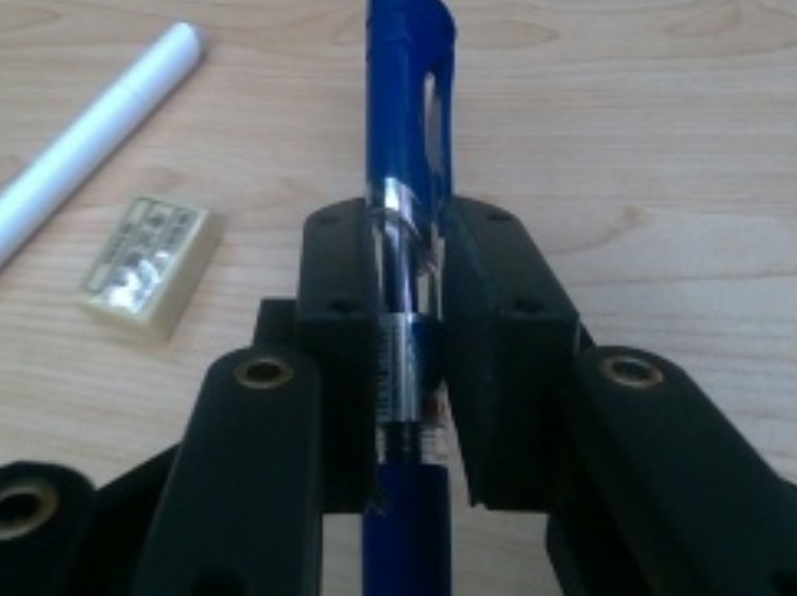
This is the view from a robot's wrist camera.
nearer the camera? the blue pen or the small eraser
blue pen
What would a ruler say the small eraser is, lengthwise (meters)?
0.03
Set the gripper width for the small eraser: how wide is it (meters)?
0.02
